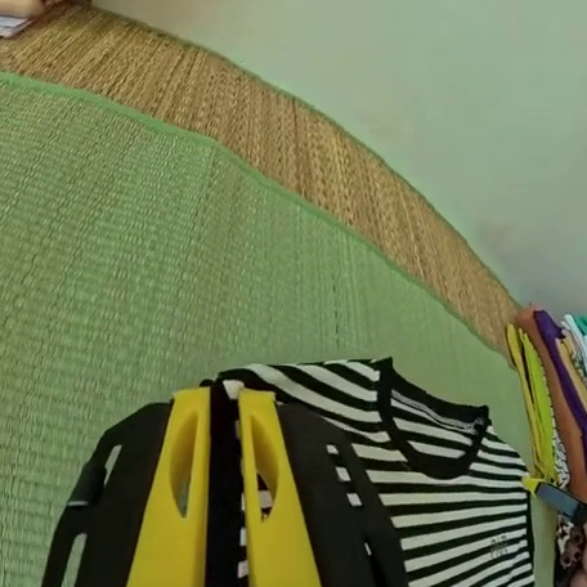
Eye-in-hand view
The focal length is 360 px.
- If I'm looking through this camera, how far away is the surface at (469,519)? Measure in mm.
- 381mm
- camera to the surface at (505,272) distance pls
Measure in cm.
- 99.5cm
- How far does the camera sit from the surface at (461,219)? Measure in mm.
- 851mm
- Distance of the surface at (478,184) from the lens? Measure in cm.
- 76.5cm
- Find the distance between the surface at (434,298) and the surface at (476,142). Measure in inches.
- 14.2in
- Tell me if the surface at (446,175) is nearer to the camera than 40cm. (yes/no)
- no
